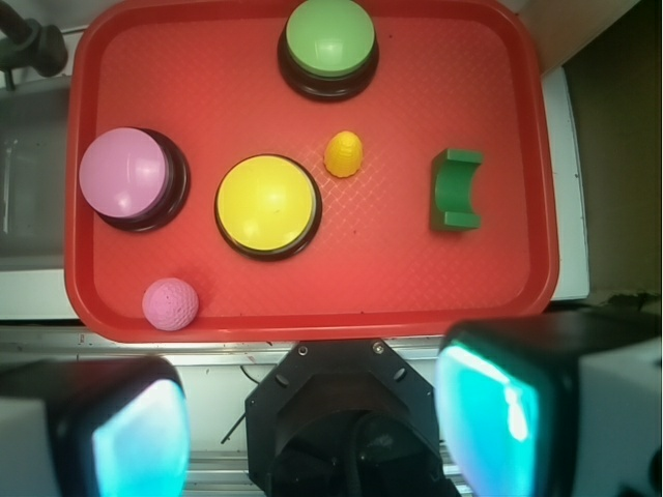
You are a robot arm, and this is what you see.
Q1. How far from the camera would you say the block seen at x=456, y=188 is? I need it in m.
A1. 0.29 metres

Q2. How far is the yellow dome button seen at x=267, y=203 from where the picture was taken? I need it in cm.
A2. 26 centimetres

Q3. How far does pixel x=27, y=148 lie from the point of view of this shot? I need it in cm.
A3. 31 centimetres

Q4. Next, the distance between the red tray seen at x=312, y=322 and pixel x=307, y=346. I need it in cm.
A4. 2 centimetres

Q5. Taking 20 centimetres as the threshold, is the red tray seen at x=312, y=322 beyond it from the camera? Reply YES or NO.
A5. YES

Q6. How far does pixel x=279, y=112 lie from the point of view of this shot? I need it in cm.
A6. 30 centimetres

